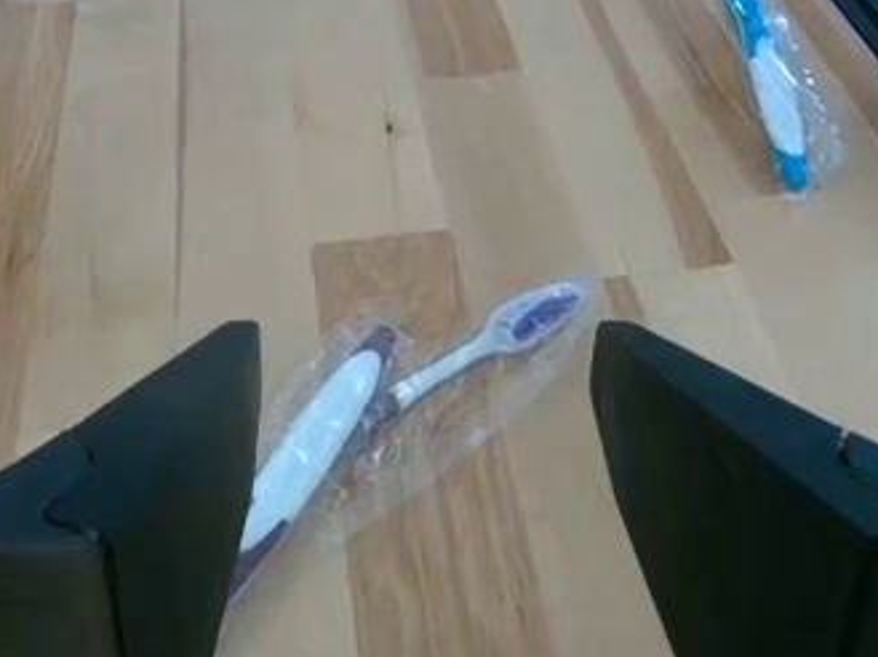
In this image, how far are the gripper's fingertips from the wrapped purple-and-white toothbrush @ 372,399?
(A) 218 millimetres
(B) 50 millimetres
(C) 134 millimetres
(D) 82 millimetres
C
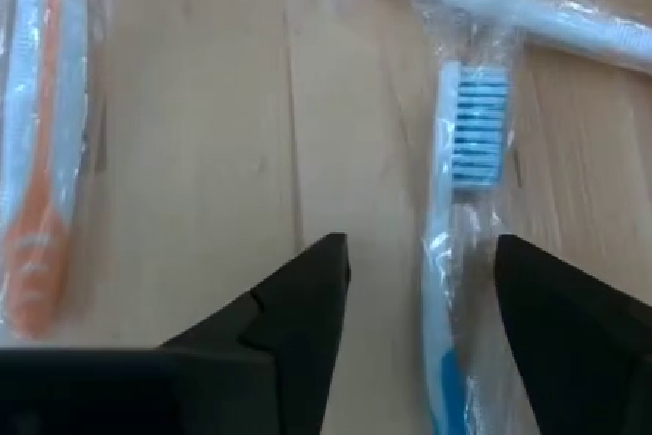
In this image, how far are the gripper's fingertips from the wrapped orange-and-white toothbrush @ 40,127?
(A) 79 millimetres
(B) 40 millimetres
A
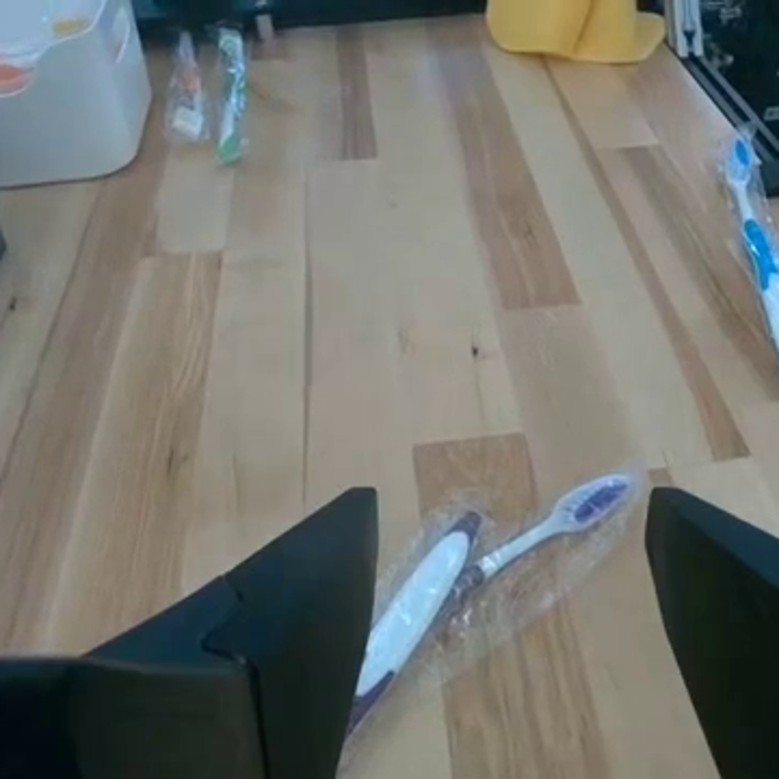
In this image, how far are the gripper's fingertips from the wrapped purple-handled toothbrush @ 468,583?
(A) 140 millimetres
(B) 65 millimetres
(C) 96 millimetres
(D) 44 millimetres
A
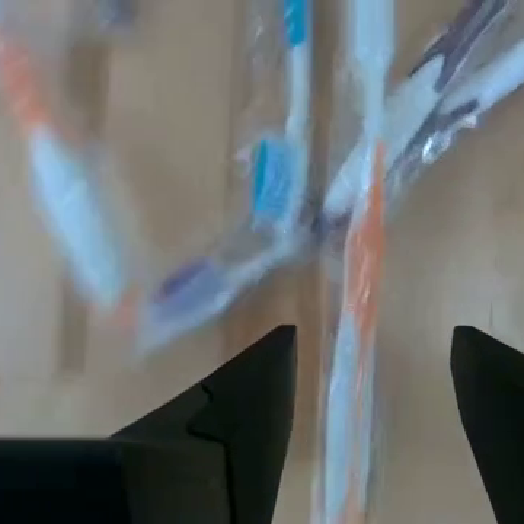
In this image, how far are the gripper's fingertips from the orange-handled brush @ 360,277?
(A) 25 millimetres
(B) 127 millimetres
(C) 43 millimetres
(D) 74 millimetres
C
